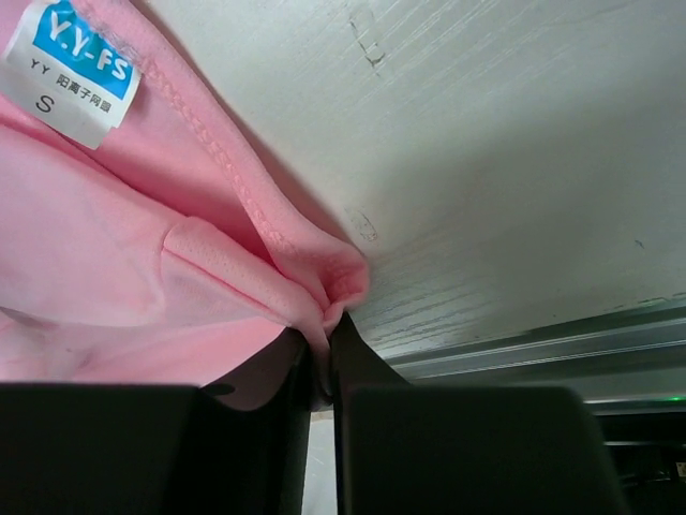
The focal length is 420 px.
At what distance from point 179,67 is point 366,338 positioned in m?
0.10

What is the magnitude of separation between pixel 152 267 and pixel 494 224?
0.10 meters

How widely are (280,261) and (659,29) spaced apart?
0.09 metres

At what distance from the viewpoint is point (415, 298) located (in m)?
0.13

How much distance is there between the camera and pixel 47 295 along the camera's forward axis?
0.17 meters

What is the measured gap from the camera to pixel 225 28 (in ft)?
0.28

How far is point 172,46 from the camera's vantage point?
8.9 centimetres

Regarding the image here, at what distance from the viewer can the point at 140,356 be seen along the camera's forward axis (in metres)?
0.19

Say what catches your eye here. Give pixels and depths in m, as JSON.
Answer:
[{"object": "white woven label", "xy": [80, 70], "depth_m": 0.096}]

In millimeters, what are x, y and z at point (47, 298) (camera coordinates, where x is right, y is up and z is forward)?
(-122, -14, 172)

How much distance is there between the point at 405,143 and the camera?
9.2 cm

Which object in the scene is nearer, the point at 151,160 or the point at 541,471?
the point at 541,471

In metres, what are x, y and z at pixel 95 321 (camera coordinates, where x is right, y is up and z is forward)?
(-0.103, -0.024, 0.173)

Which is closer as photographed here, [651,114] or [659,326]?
[651,114]

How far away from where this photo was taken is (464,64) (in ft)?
0.25

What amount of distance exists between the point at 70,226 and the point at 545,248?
141 millimetres

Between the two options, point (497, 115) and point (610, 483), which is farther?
point (497, 115)

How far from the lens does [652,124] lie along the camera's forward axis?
75mm
